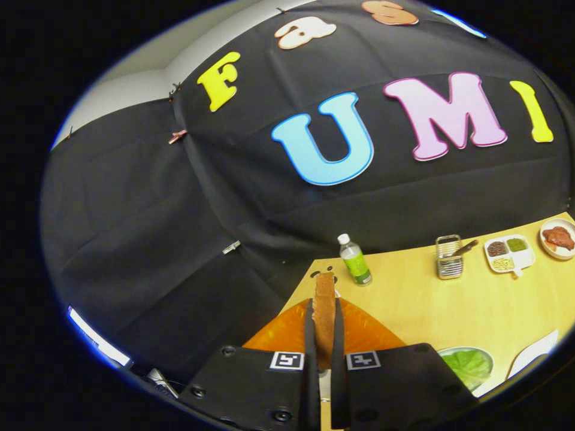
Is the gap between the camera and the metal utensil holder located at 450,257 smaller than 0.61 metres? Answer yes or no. Yes
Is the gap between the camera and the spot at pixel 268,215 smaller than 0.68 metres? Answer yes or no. No
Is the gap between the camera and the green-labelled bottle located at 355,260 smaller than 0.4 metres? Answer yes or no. No
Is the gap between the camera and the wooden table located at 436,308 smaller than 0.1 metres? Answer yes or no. No
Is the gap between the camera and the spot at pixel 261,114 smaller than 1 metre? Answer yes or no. Yes
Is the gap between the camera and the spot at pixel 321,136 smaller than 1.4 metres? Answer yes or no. Yes
